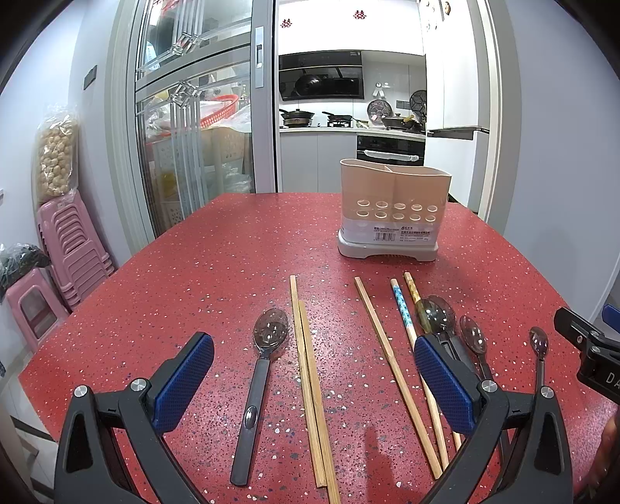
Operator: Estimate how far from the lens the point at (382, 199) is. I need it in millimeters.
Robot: About 295 millimeters
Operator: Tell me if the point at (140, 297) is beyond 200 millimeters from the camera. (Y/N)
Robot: Y
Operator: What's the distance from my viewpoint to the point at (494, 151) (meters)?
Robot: About 0.439 meters
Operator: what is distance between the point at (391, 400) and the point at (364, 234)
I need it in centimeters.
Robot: About 22.6 centimeters
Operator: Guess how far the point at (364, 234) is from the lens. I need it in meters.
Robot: About 0.328 meters
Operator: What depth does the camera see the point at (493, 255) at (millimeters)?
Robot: About 349 millimeters
